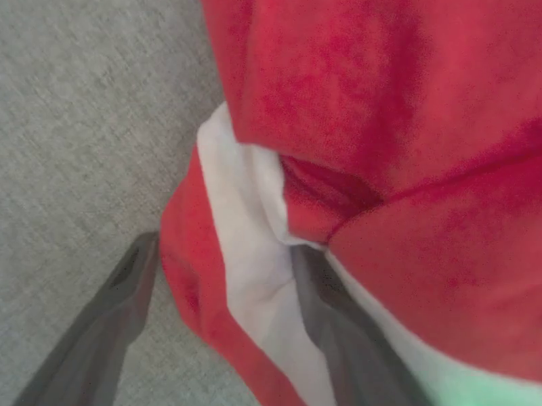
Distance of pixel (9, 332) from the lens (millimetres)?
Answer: Roughly 89 mm.
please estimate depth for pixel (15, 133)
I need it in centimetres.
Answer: The camera is 8.6 cm from pixel (15, 133).
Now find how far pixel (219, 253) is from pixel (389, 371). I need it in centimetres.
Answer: They're about 4.8 cm apart.
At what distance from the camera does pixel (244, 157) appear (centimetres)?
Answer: That's 8.8 cm.
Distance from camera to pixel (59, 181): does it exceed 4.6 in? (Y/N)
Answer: N
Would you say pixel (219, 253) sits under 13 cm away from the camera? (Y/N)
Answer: Y
